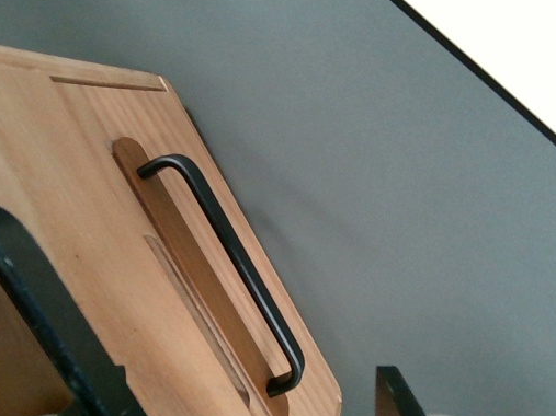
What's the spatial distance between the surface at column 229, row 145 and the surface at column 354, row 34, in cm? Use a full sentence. From the surface at column 229, row 145 to the surface at column 354, row 34 it is 13.6 cm.
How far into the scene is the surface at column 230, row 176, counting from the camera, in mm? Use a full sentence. The distance between the lens and the surface at column 230, row 176 is 383 mm.
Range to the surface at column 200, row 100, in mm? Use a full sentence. The surface at column 200, row 100 appears at a camera distance of 373 mm.
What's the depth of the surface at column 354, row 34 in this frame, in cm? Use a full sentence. The surface at column 354, row 34 has a depth from the camera of 33.5 cm.
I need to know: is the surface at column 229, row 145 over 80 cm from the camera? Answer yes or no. No
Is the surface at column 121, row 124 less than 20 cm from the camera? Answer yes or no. No
